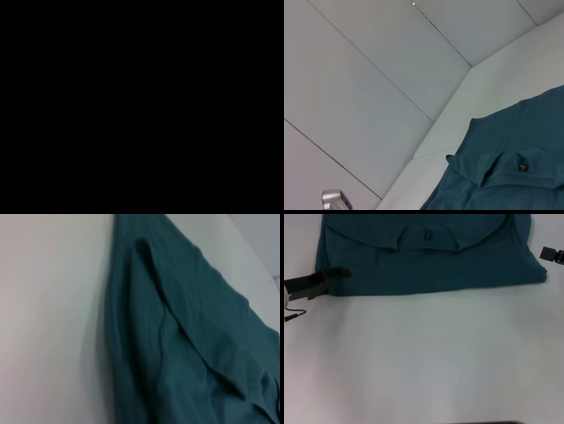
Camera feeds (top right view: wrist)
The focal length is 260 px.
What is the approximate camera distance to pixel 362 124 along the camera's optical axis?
3.315 feet

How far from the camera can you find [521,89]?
73.6 centimetres

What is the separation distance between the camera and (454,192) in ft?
1.937

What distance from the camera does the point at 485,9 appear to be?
109.0 centimetres

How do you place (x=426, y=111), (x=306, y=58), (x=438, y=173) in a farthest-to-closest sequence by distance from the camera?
(x=426, y=111) > (x=306, y=58) > (x=438, y=173)

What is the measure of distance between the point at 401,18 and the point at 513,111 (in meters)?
0.770

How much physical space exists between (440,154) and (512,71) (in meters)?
0.365

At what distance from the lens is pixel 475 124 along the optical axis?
0.770 m

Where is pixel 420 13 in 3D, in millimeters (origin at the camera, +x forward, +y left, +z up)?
(1269, 31, 445)

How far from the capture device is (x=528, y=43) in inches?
38.43

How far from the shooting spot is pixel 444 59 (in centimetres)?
127.4

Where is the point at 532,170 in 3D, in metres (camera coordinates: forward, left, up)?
(0.449, -0.177, -0.109)

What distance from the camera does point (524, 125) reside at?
57.4cm

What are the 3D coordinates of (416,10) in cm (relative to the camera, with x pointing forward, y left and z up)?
(126.3, 5.0, 45.5)

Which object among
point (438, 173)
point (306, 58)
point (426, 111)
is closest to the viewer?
point (438, 173)

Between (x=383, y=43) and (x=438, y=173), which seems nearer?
(x=438, y=173)

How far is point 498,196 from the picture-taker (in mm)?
473

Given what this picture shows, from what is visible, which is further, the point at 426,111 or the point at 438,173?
the point at 426,111

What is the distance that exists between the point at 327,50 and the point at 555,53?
78.6 centimetres

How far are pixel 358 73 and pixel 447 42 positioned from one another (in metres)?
0.483

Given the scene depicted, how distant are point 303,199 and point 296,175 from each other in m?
0.078

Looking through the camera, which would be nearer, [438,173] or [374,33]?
[438,173]

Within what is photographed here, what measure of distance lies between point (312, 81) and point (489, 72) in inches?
26.61
